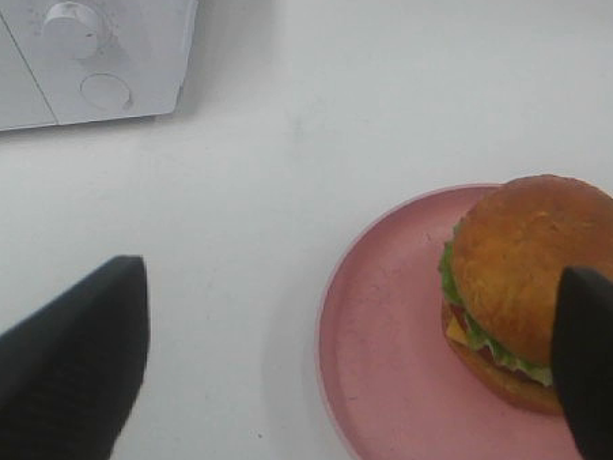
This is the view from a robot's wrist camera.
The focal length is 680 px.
After mirroring the image top-to-bottom, on which side of the gripper, right or left, would the burger at pixel x=534, y=271 sit?
Answer: Right
To close the horizontal gap between the burger at pixel x=534, y=271 and the gripper by moving only the gripper, should it be shifted right or left?
Answer: Right
